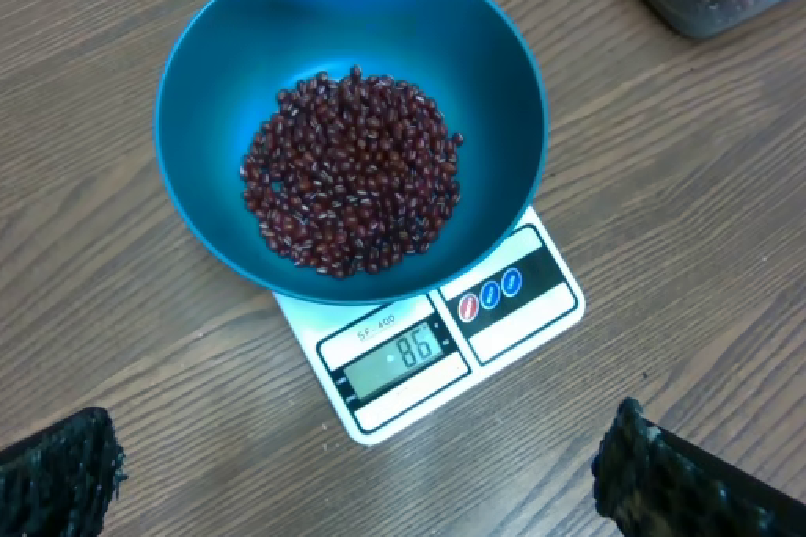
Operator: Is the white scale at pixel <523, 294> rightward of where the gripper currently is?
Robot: Yes.
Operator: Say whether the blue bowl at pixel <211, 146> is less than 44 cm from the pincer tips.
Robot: Yes.
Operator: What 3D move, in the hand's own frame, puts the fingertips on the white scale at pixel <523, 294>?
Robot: Right: 8.9 cm / down: 7.3 cm / forward: 17.8 cm.
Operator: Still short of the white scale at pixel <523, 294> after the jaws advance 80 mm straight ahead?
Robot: Yes.
